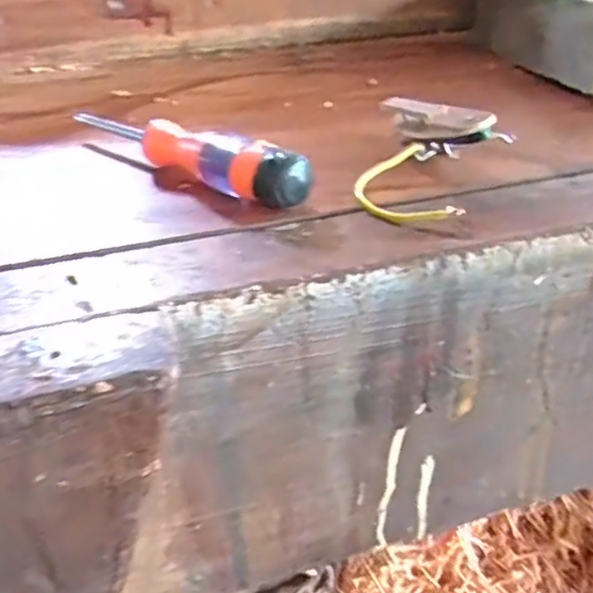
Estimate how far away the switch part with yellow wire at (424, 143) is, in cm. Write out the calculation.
Edge pixels: (353, 194), (514, 136)
Real size parallel to the image plane ≈ 9.0 cm
Size in the image = √((514 − 353)² + (194 − 136)²) = 171 px
Focal length ≈ 640 px
Depth = focal length × real size / size in the image = 640 × 9.0 / 171 = 33.7 cm
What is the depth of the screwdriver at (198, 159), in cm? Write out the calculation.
Edge pixels: (72, 116), (313, 184)
Real size parallel to the image plane ≈ 13.7 cm
Size in the image = √((313 − 72)² + (184 − 116)²) = 250 px
Depth = focal length × real size / size in the image = 640 × 13.7 / 250 = 35.1 cm
